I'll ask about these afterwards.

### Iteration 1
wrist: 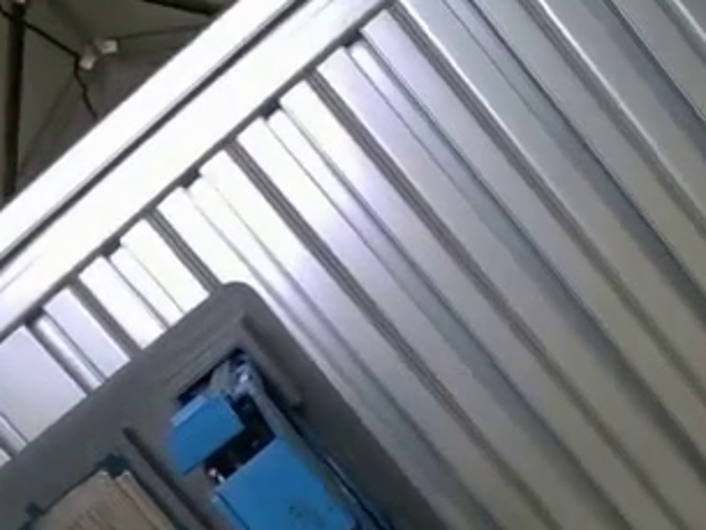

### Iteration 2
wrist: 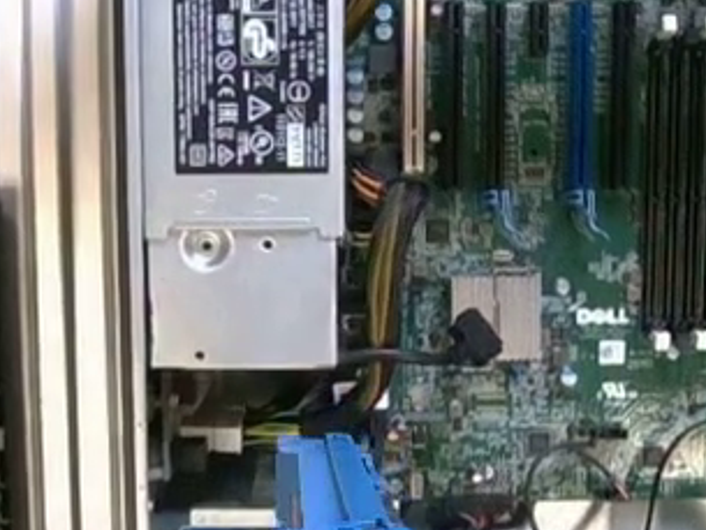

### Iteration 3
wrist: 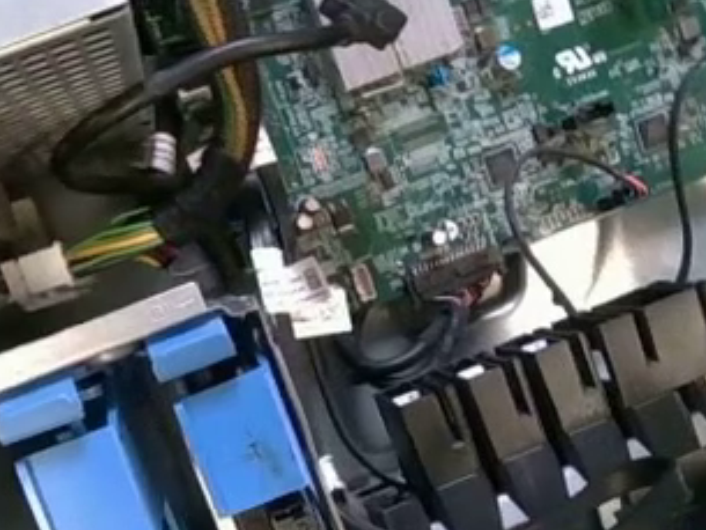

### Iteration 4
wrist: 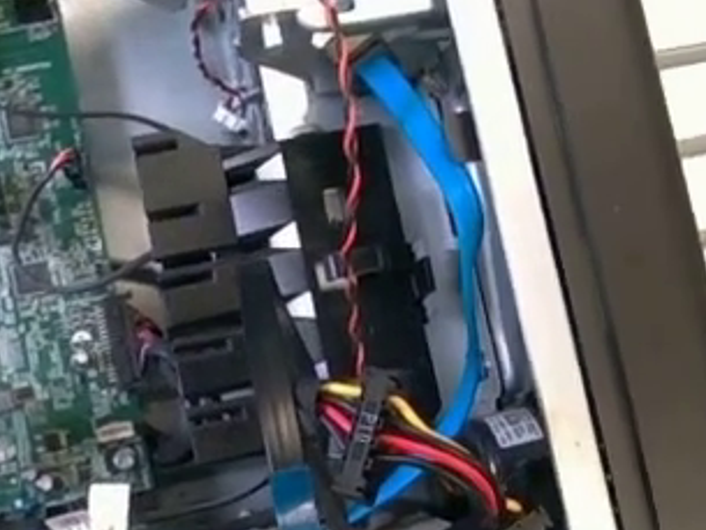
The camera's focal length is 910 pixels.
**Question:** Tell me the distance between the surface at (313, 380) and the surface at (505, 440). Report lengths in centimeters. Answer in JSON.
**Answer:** {"estimate_cm": 6.8}

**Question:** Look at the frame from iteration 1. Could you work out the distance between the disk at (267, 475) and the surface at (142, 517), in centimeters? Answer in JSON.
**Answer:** {"estimate_cm": 15.3}

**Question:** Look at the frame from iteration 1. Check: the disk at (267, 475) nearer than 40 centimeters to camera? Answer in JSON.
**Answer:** {"estimate": true}

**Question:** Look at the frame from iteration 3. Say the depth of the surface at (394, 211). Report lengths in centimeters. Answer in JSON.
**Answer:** {"estimate_cm": 33.1}

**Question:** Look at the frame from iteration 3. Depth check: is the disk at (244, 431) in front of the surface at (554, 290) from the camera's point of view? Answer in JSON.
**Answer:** {"estimate": true}

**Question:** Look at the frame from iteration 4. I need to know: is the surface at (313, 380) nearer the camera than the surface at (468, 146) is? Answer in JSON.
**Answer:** {"estimate": true}

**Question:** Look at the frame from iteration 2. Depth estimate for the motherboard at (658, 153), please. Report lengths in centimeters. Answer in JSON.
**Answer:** {"estimate_cm": 46.8}

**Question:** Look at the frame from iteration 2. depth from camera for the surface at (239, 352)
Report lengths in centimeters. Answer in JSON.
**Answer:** {"estimate_cm": 30.5}

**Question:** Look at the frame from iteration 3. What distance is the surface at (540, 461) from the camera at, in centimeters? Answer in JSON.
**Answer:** {"estimate_cm": 25.9}

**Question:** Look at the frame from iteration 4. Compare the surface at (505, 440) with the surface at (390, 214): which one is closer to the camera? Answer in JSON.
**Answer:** {"estimate": "surface at (505, 440)"}

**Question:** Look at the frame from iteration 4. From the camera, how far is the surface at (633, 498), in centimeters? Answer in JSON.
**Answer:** {"estimate_cm": 19.6}

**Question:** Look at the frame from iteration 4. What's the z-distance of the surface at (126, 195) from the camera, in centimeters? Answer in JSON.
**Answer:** {"estimate_cm": 35.6}

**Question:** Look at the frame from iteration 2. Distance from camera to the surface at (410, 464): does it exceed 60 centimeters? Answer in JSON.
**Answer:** {"estimate": false}

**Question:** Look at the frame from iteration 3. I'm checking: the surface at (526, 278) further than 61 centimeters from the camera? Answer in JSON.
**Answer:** {"estimate": false}

